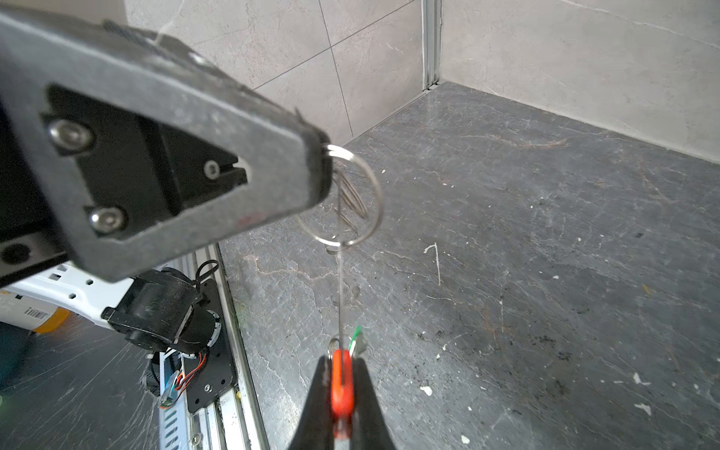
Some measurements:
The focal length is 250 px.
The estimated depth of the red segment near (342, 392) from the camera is 0.073 meters.
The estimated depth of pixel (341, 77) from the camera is 0.628 meters.
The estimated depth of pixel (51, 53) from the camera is 0.053 meters.
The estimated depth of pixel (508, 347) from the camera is 0.299 meters.
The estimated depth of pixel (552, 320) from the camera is 0.302 meters.
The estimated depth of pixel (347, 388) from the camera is 0.074 meters.
